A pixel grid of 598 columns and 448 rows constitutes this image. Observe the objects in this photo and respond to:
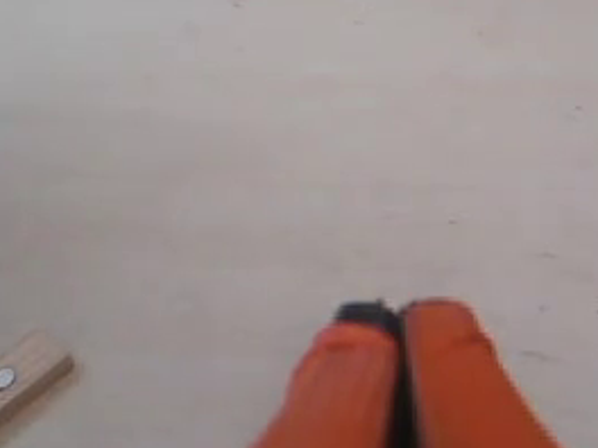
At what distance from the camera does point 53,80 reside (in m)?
0.483

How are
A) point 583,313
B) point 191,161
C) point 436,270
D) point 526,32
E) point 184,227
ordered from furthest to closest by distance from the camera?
point 526,32 > point 191,161 > point 184,227 > point 436,270 > point 583,313

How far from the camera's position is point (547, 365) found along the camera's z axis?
33.5 centimetres

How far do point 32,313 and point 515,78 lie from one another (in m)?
0.203

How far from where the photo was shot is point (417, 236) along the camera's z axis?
38.3cm

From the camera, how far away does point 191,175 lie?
0.424 m

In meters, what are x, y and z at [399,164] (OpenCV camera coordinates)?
(0.037, -0.022, 0.412)

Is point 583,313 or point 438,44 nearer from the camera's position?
point 583,313

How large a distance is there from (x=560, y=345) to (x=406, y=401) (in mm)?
251

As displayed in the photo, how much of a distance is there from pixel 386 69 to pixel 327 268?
0.116 metres

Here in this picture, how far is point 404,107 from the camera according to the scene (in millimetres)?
437

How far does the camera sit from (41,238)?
408mm

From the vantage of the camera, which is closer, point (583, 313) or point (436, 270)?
point (583, 313)

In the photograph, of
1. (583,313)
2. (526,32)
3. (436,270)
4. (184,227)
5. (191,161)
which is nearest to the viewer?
(583,313)

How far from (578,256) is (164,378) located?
0.137m

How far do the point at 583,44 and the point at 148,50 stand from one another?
0.617 ft

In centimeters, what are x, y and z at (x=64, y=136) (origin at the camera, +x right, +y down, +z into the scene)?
(-9.2, -3.5, 45.2)

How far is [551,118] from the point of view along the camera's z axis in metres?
0.421

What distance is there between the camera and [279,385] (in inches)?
13.54

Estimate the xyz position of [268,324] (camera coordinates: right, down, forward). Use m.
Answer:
(-0.009, 0.032, 0.363)

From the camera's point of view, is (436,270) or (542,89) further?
(542,89)

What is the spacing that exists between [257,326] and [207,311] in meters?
0.019

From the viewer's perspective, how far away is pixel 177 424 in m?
0.339
